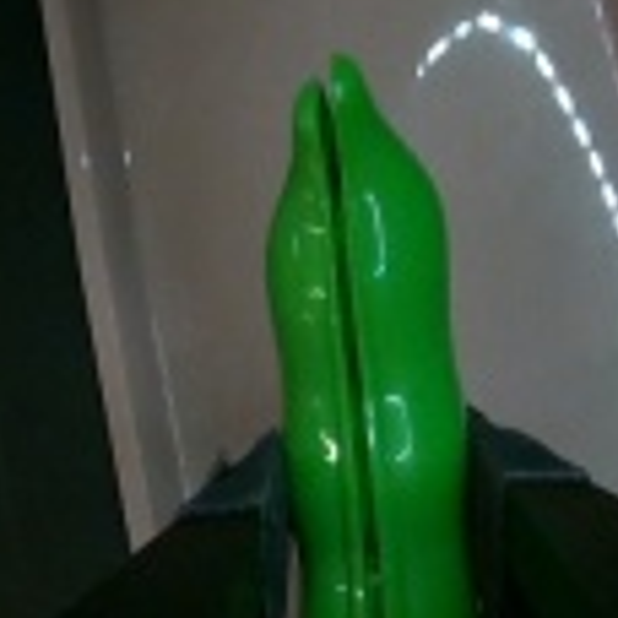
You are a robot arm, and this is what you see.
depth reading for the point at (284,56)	220 mm
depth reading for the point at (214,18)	224 mm
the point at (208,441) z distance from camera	204 mm
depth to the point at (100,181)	212 mm
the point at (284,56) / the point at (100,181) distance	52 mm
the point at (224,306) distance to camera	210 mm
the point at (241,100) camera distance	219 mm
